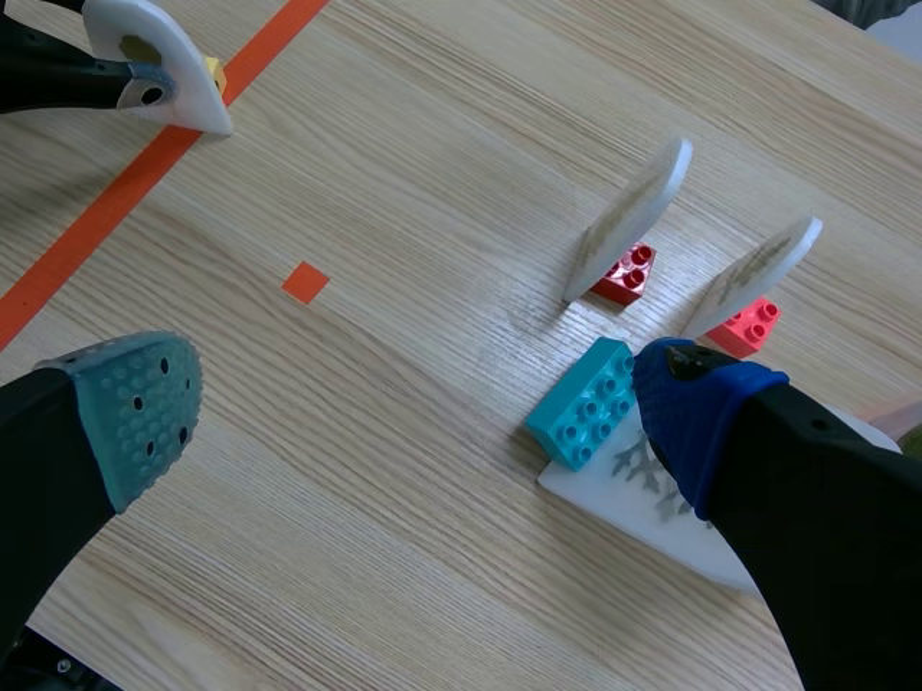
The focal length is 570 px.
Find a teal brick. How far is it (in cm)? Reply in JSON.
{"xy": [581, 411], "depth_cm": 28.4}
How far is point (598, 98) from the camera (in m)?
0.380
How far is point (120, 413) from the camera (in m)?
0.089
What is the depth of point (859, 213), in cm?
38.1
